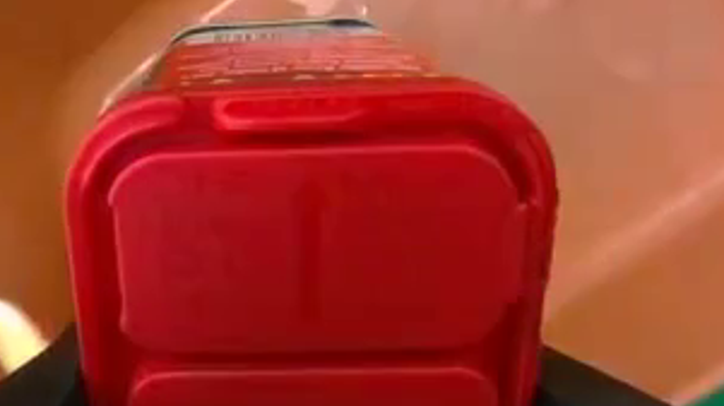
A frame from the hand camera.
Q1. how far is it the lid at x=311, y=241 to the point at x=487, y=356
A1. Measured in 3D, the distance from the lid at x=311, y=241 to the point at x=487, y=356 is 21 millimeters.

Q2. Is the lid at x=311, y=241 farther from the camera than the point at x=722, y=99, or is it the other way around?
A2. Between the point at x=722, y=99 and the lid at x=311, y=241, the one that lies farther from the camera is the point at x=722, y=99.

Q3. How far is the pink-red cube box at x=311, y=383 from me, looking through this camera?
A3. The distance between the camera and the pink-red cube box at x=311, y=383 comes out to 76 millimeters.

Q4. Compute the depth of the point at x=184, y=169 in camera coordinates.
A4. Looking through the camera, the point at x=184, y=169 is about 67 millimeters away.

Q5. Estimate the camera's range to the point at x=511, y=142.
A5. The estimated depth of the point at x=511, y=142 from the camera is 73 millimeters.

